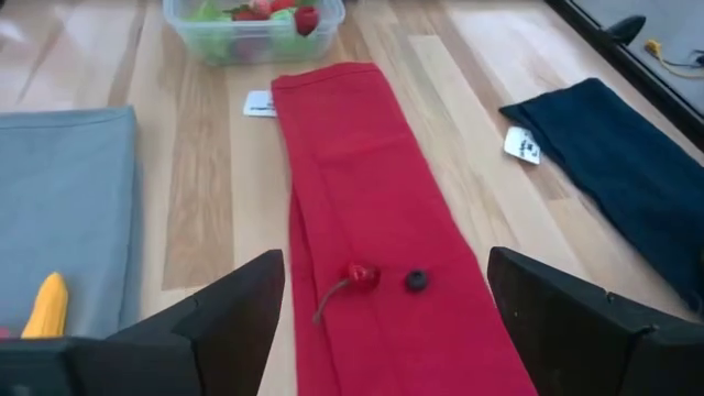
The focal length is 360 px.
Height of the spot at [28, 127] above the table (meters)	0.015
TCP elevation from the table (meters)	0.136
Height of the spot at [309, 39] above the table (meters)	0.031
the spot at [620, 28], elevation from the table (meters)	0.029
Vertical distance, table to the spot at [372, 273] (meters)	0.021
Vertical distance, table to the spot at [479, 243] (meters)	0.000
